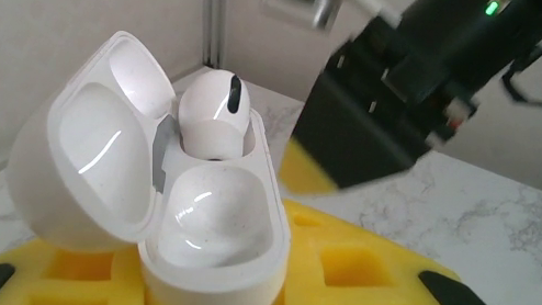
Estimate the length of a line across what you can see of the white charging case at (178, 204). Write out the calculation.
Real size: about 4.2 cm
Opposite edges: (61, 90), (275, 298)
Apparent size = sqrt((275 - 61)^2 + (298 - 90)^2) = 298 px
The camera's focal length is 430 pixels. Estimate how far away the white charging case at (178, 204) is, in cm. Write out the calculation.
Distance from the camera = focal length * real size / apparent size = 430 * 4.2 / 298 = 6.1 cm
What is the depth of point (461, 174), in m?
0.60
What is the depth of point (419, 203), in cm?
54.7
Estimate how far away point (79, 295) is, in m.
0.06
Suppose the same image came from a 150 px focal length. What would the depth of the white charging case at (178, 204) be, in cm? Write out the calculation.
Distance from the camera = focal length * real size / apparent size = 150 * 4.2 / 298 = 2.1 cm
